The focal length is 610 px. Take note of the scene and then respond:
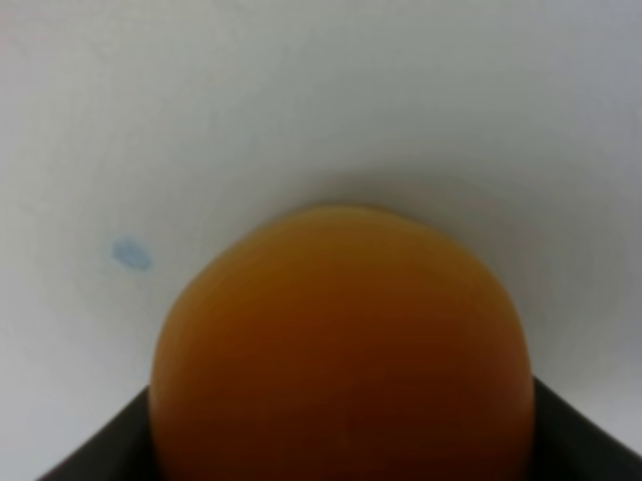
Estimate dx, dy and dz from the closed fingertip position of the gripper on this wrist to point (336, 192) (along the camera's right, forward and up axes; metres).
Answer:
(0.000, 0.002, 0.040)

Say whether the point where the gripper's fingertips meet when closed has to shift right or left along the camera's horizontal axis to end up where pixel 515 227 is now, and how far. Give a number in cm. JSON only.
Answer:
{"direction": "right", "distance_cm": 3.6}

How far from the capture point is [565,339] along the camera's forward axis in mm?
133

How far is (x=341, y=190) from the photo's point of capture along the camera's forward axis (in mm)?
122

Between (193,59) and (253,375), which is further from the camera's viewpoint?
(193,59)

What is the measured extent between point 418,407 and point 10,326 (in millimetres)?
99

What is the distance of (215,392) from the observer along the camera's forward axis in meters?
0.082

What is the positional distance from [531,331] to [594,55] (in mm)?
57

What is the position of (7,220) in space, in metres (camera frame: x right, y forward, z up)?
(-0.065, 0.127, 0.004)

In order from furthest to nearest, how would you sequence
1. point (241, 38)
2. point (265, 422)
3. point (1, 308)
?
point (1, 308) > point (241, 38) > point (265, 422)

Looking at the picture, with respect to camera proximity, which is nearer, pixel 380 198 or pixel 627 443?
pixel 380 198

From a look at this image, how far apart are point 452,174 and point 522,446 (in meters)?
0.051

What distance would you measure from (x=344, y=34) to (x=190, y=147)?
0.120 ft

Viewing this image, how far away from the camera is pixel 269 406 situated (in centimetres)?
7.9

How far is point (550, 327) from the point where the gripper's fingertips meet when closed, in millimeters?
49

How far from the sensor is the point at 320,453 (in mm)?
77

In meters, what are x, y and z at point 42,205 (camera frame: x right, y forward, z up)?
(-0.057, 0.125, 0.007)

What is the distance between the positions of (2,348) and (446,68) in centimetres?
11.3

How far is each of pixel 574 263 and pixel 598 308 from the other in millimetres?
12

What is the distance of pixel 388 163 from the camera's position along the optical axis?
4.69 inches

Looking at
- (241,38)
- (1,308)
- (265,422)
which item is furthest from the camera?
(1,308)

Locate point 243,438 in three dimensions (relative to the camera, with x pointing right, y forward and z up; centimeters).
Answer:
(-1.0, 7.9, -2.5)

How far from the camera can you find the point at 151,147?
0.393 feet

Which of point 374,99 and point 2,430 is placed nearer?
point 374,99

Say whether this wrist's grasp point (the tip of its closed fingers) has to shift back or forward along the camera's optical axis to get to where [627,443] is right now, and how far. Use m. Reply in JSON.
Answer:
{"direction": "forward", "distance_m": 0.023}

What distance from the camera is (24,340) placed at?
13.8 centimetres

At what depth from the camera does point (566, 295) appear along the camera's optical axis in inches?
5.07
